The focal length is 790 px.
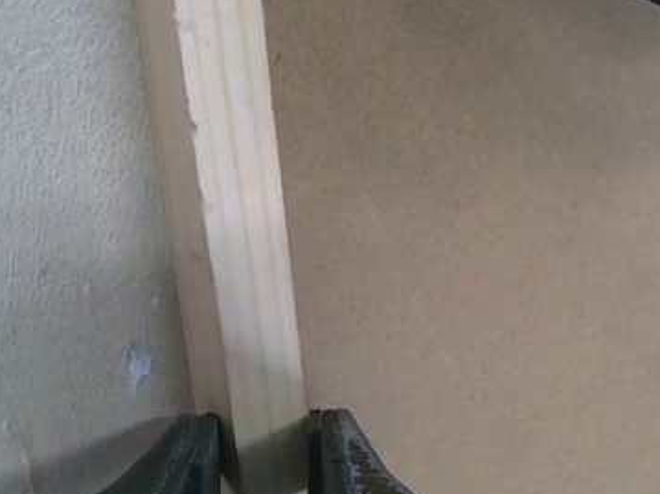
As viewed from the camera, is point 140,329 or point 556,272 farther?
point 556,272

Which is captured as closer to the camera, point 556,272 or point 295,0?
point 295,0

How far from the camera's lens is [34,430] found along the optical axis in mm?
139

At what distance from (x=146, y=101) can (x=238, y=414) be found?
0.191ft

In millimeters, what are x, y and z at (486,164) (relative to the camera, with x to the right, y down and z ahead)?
(34, -18, 173)

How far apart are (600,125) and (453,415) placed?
0.08 meters

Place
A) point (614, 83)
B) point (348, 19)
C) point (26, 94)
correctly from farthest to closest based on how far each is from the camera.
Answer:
point (614, 83) > point (348, 19) > point (26, 94)

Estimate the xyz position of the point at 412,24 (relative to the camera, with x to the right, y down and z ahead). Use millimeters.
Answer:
(16, -43, 157)

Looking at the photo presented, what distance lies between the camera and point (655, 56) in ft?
0.63

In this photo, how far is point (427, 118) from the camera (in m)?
0.16

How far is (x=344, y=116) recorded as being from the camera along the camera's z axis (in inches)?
6.08

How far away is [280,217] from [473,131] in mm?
52

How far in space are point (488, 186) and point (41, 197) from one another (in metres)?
0.09

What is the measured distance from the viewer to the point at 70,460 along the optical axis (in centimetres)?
14.3

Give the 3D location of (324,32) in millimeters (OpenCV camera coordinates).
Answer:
(-1, -40, 149)

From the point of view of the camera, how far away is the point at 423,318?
0.571 feet

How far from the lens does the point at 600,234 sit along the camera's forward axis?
195mm

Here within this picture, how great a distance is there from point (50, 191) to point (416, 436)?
0.320ft

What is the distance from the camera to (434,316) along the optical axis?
175 mm

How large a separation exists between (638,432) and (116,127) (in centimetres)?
16.4

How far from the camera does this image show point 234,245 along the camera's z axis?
0.14 m

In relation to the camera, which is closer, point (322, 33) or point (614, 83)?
point (322, 33)

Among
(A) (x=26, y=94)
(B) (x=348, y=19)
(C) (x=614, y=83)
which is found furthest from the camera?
(C) (x=614, y=83)
